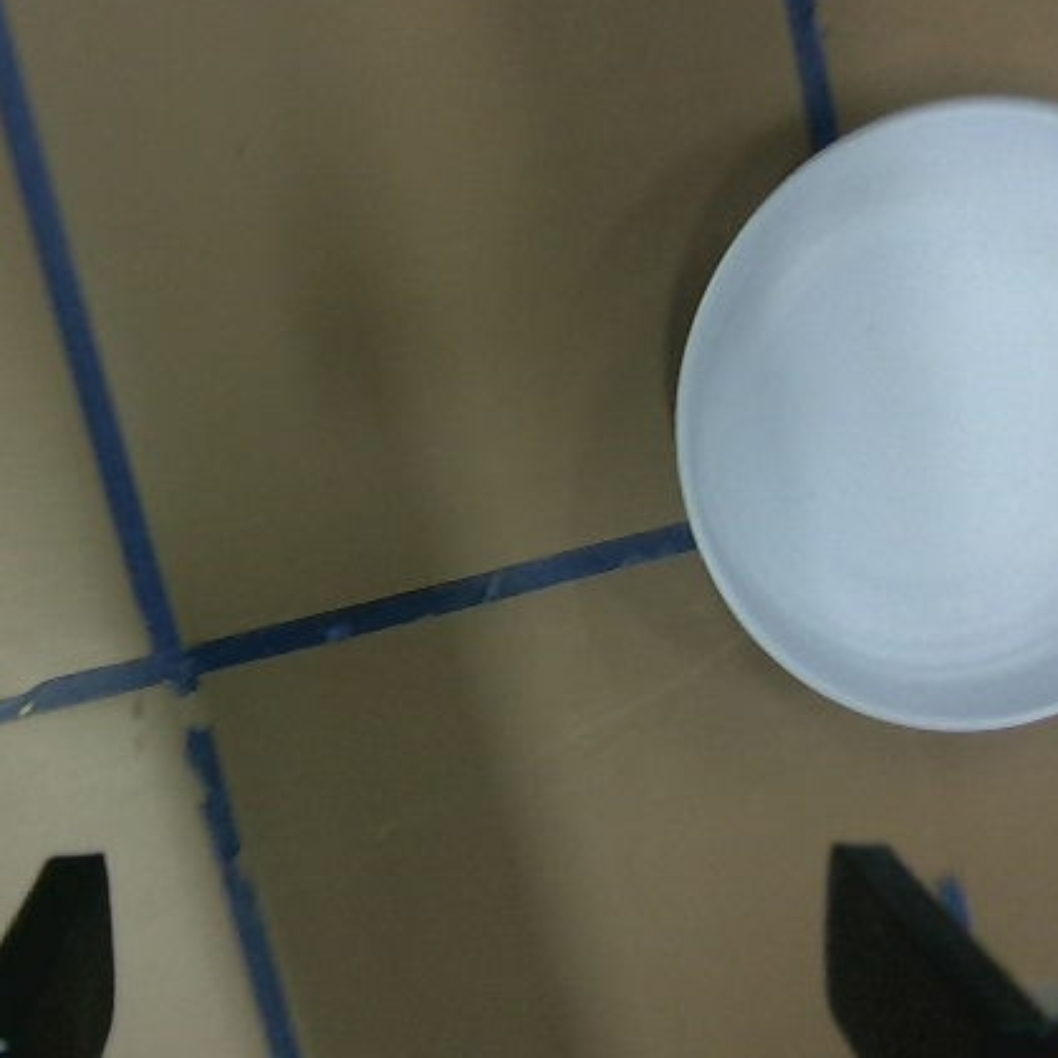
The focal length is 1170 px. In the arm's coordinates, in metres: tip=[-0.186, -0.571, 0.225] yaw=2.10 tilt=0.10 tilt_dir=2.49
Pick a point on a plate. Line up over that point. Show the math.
Plate: pixel (925, 415)
Going straight down, the gripper lands at: (349, 584)
Offset right in the image ≈ 0.193 m
Offset up in the image ≈ 0.051 m
Image right, in the arm's axes = (cos(yaw), sin(yaw)) = (cos(2.10), sin(2.10)) = (-0.505, 0.863)
Image up, in the arm's axes = (-sin(yaw), cos(yaw)) = (-0.863, -0.505)
Move = offset right * image right + offset up * image up = 0.193 * (-0.505, 0.863) + 0.051 * (-0.863, -0.505) = (-0.141, 0.141) m
Target = tip + move = (-0.186, -0.571) + (-0.141, 0.141) = (-0.327, -0.430) m
Length of the move = sqrt((-0.141)^2 + 0.141^2) = 0.199 m
Already lined up (within 0.02 m)? 0.199 >= 0.02, so no
